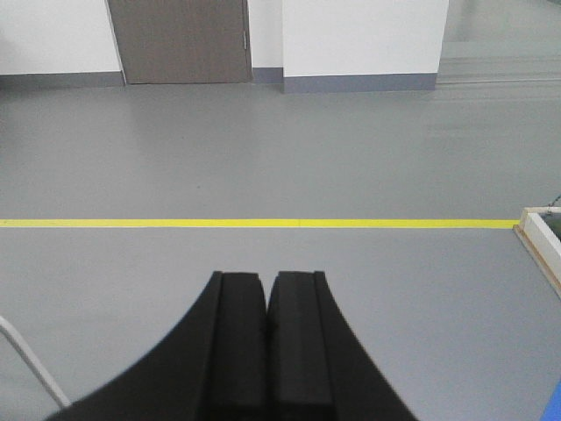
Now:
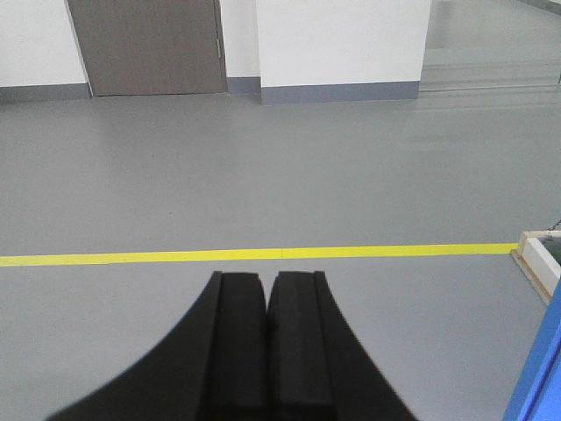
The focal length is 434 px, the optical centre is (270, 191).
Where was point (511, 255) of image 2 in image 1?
[513, 229]
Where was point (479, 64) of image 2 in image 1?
[497, 58]
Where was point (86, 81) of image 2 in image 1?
[120, 69]
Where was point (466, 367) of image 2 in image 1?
[463, 321]
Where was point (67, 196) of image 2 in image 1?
[104, 170]
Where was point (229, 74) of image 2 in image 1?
[253, 65]
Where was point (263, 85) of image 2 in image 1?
[285, 75]
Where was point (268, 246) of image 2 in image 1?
[287, 217]
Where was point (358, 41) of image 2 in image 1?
[378, 34]
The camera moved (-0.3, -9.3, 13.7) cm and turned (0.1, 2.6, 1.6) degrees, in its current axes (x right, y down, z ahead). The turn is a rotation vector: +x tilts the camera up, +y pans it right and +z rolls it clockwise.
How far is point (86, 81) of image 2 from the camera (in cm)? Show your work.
Match in image 1: (120, 69)
Lens distortion: small
With the camera's turn undone = (120, 69) rotated by (-0.1, -2.6, -1.6) degrees = (94, 72)
Shift in y = 72 − 81 = -9 px, too small to triangulate
Depth ≈ 288.8 cm
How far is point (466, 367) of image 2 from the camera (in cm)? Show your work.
Match in image 1: (463, 321)
Lens distortion: small
With the camera's turn undone = (463, 321) rotated by (-0.1, -2.6, -1.6) degrees = (443, 314)
Shift in y = 314 − 367 = -53 px
Pixels from centre = 314 − 191 = 123 px
Depth = (focal length × move down − pixels from centre × move ahead) / shift = (434 × (-9.3) − 123 × 13.7) / (-53) = (-4036.2 − 1685.1) / (-53) = -5721.3 / (-53) = 107.9 cm
